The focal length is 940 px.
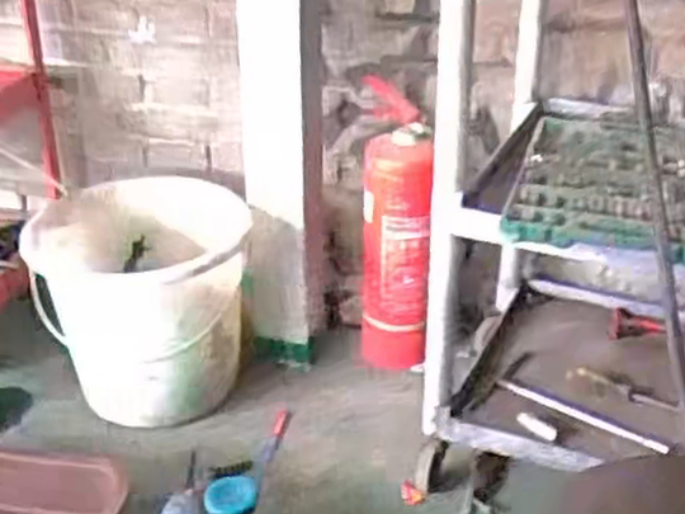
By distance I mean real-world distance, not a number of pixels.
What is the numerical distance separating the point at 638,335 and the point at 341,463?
1.741ft

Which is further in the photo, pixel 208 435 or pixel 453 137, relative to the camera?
pixel 208 435

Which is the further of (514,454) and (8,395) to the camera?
(8,395)

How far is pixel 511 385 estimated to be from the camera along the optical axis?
138.7 cm

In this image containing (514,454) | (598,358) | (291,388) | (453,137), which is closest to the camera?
(453,137)

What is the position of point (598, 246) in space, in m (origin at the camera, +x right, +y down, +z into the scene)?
(0.302, -0.011, 1.084)

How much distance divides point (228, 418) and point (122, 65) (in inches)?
26.73

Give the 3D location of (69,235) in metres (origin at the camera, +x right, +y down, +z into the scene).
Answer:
(-0.418, -0.032, 1.489)

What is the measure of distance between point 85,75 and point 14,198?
40.6cm

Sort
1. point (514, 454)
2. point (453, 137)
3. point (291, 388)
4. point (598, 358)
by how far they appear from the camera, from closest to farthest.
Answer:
point (453, 137), point (514, 454), point (598, 358), point (291, 388)

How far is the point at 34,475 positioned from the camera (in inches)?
51.53

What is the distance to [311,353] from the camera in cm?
170.0

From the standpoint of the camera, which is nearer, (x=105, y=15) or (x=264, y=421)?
(x=264, y=421)

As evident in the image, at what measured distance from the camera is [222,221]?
161.6 centimetres

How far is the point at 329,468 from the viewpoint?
4.730 ft

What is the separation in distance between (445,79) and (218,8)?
2.058 ft

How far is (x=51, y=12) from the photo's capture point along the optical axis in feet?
5.602

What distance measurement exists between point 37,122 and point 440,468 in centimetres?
93.2

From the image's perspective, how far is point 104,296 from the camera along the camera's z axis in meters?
1.347

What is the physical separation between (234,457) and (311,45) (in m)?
0.712

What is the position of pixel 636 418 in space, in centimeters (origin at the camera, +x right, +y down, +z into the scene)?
(42.5, 23.3, 132.0)

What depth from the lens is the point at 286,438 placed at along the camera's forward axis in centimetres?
149.4

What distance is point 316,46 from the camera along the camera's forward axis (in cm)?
164.9
